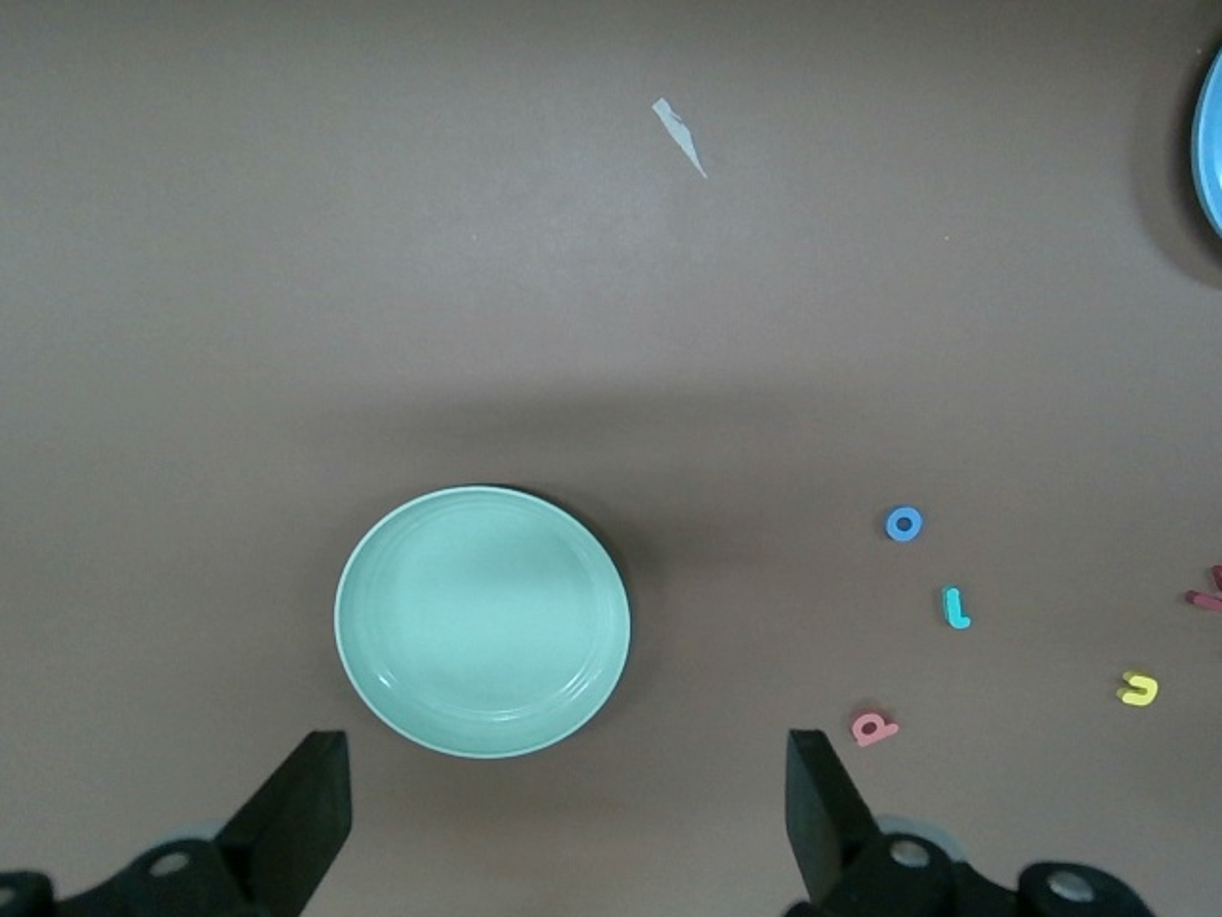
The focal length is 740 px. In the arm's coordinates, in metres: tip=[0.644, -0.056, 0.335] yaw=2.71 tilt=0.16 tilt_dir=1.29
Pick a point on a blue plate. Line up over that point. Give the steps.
Blue plate: pixel (482, 602)
Where the gripper would land: (588, 432)
Offset right in the picture ~ -0.077 m
Offset up in the picture ~ -0.116 m
Picture right, in the arm's axes = (cos(yaw), sin(yaw)) = (cos(2.71), sin(2.71)) = (-0.908, 0.418)
Picture up, in the arm's axes = (-sin(yaw), cos(yaw)) = (-0.418, -0.908)
Move = offset right * picture right + offset up * picture up = -0.077 * (-0.908, 0.418) + (-0.116) * (-0.418, -0.908) = (0.118, 0.073) m
Goal = tip + move = (0.644, -0.056) + (0.118, 0.073) = (0.762, 0.017) m
Distance to move = sqrt(0.118**2 + 0.073**2) = 0.139 m
Lined up to begin with (within 0.02 m)? 0.139 >= 0.02, so no
